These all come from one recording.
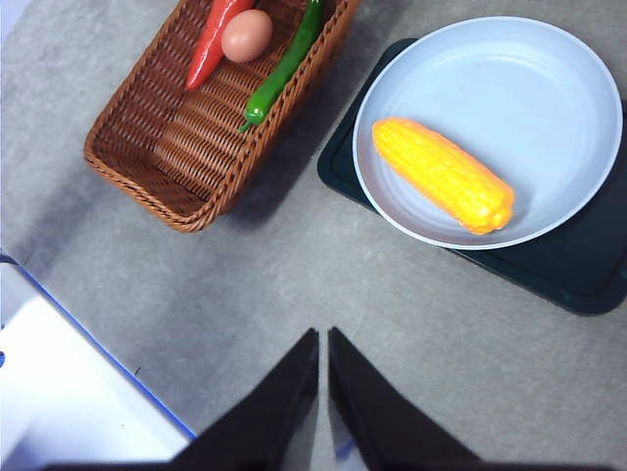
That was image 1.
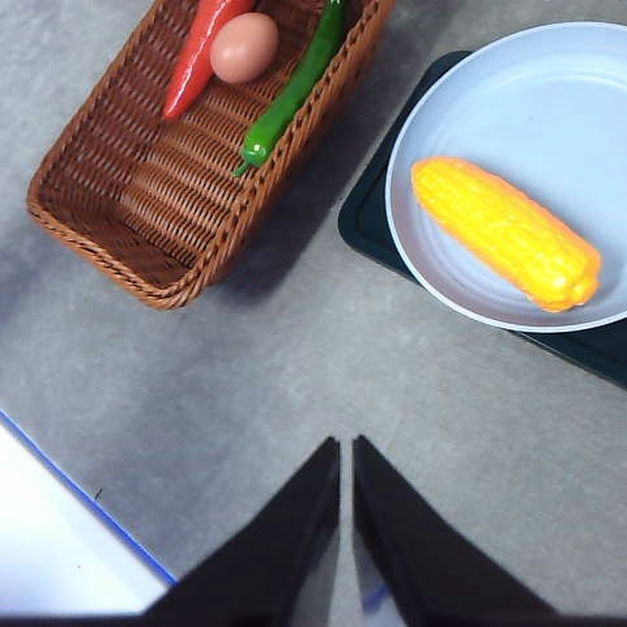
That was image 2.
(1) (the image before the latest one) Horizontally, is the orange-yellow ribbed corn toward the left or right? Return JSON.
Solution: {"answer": "right"}
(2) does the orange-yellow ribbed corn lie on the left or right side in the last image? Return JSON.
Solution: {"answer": "right"}
